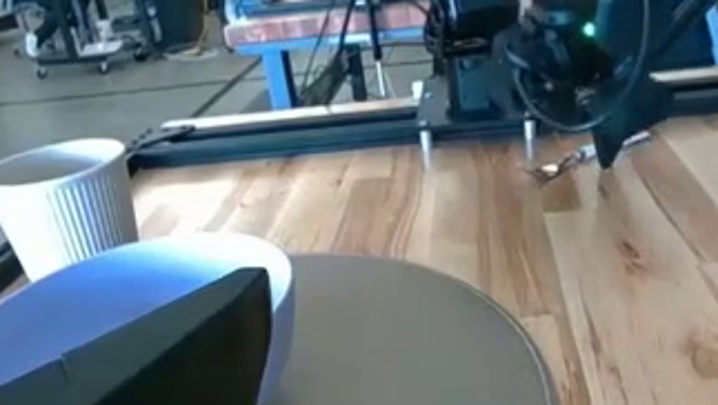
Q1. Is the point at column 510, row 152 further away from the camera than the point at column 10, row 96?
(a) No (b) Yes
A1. a

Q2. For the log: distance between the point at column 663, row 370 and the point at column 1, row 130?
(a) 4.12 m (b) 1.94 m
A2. a

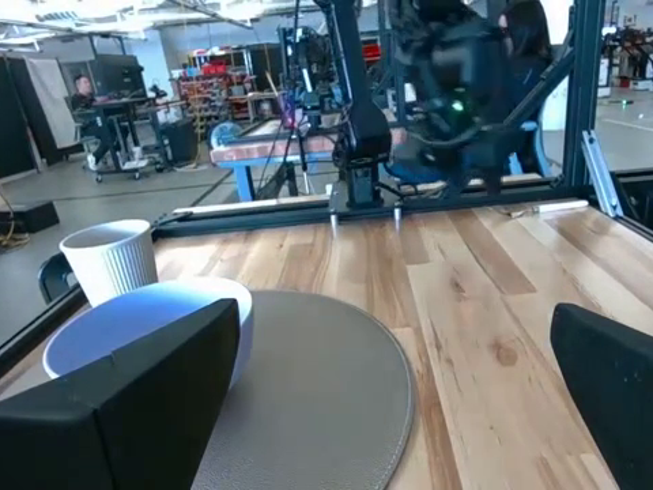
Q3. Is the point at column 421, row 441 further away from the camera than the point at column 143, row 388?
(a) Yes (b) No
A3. a

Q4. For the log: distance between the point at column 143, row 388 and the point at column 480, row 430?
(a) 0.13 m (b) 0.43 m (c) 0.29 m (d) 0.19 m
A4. c

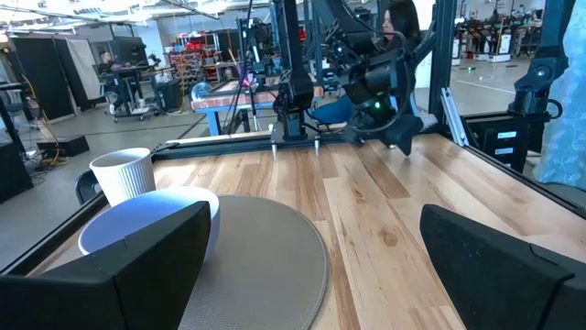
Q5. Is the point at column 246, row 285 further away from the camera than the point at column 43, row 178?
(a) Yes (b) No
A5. b

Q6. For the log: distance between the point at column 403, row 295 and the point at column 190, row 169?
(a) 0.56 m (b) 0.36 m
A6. a

